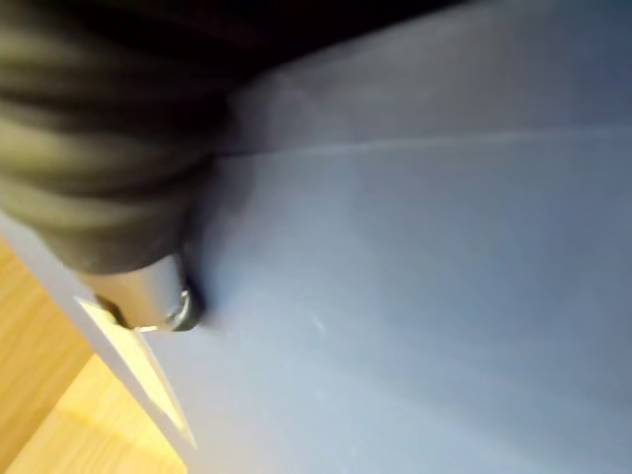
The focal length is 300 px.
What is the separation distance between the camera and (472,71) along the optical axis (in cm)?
8.8

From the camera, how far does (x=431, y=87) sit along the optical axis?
95 millimetres

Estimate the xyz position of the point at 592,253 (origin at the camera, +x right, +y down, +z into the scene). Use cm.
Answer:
(9.7, 0.1, 10.1)

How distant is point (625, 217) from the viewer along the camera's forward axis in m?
0.091

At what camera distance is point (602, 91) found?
7.7cm

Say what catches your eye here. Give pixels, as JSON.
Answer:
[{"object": "folder", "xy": [415, 296]}]

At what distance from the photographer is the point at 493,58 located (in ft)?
0.277

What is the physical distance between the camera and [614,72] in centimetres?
7.4

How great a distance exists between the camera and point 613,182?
8.7 cm

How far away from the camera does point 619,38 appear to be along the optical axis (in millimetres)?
70
